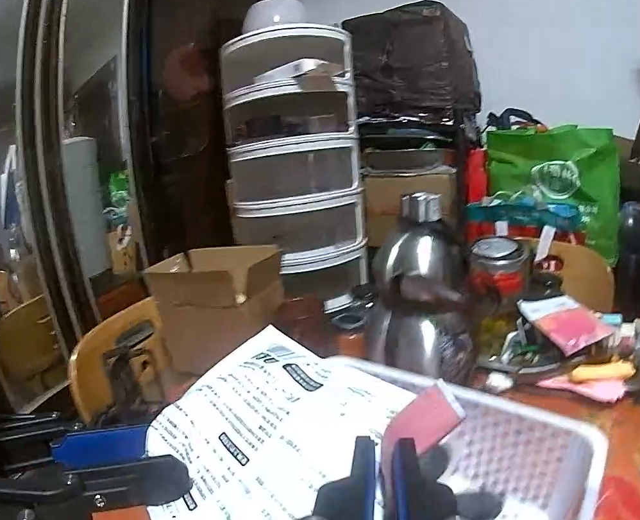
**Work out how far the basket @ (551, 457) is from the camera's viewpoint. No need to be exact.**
0.27 m

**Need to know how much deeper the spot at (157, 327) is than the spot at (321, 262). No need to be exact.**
0.12 m

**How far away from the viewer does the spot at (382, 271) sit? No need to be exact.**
0.50 m

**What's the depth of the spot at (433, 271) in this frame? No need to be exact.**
0.45 m

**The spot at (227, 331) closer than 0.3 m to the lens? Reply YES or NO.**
NO

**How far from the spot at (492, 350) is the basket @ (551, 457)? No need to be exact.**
0.29 m

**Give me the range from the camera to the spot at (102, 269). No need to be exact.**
1.37 m

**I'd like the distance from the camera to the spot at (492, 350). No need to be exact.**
0.55 m

